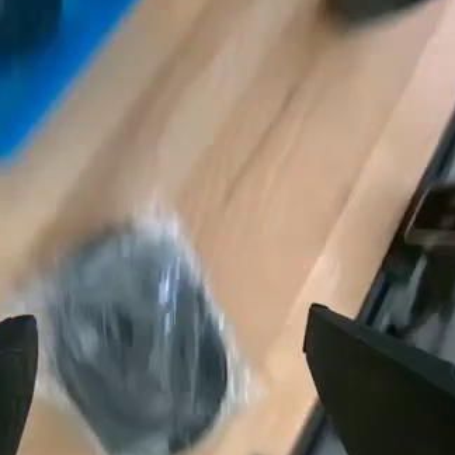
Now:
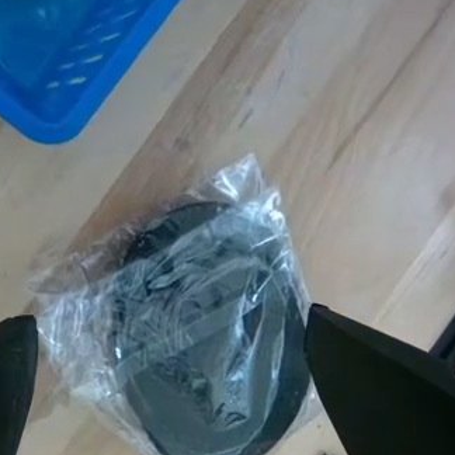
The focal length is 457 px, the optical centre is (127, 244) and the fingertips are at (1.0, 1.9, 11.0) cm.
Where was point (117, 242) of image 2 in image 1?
[54, 263]
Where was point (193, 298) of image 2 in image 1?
[120, 309]
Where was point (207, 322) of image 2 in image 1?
[134, 330]
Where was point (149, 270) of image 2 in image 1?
[83, 286]
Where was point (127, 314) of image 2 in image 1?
[67, 323]
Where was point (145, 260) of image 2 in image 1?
[79, 278]
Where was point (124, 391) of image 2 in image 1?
[67, 391]
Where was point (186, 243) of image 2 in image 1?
[111, 263]
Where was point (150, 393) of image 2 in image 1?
[90, 391]
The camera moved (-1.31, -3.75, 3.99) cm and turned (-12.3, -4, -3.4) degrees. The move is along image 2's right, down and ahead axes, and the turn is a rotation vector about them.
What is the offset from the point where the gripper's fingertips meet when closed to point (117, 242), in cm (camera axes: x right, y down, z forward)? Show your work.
In image 1: (54, 263)
Lens distortion: small
With the camera's turn undone = (54, 263) rotated by (12.3, 4, 3.4) degrees = (88, 161)
Disparity in y = 161 - 242 = -81 px
Pixels from centre = 161 - 244 = -83 px
Depth = (focal length · move down - pixels from centre · move ahead) / disparity = (457 · (-3.75) - (-83) · 3.99) / (-81) = (-1713.75 - (-331.17)) / (-81) = -1382.58 / (-81) = 17.1 cm
Right of the camera = (x - centre x) · depth / focal length = (117 - 127) · 17.1 / 457 = -0.4 cm
Down from the camera = (y - centre y) · depth / focal length = (242 - 244) · 17.1 / 457 = -0.1 cm
Offset = (right, down, depth) - fingertips = (-0.4, -0.1, 17.1) - (1.0, 1.9, 11.0) = (-1.4, -2.0, 6.1) cm
Between the fingers? no
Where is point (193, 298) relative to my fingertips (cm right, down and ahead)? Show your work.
In image 1: (120, 309)
Lens distortion: small
With the camera's turn undone = (120, 309) rotated by (12.3, 4, 3.4) degrees = (151, 211)
Disparity in y = 211 - 298 = -87 px
Pixels from centre = 211 - 244 = -33 px
Depth = (focal length · move down - pixels from centre · move ahead) / disparity = (457 · (-3.75) - (-33) · 3.99) / (-87) = (-1713.75 - (-131.67)) / (-87) = -1582.08 / (-87) = 18.2 cm
Right of the camera = (x - centre x) · depth / focal length = (193 - 127) · 18.2 / 457 = 2.6 cm
Down from the camera = (y - centre y) · depth / focal length = (298 - 244) · 18.2 / 457 = 2.2 cm
Offset = (right, down, depth) - fingertips = (2.6, 2.2, 18.2) - (1.0, 1.9, 11.0) = (1.6, 0.3, 7.2) cm
Between the fingers? no
